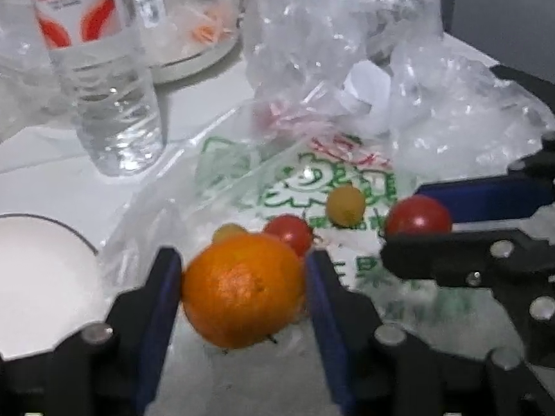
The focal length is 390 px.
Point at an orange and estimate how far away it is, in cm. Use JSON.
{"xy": [244, 285], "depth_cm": 10.9}
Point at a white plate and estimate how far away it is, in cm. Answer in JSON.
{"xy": [30, 270], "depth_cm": 21.2}
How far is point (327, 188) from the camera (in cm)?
26.2
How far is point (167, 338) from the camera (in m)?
0.094
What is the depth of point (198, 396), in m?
0.163
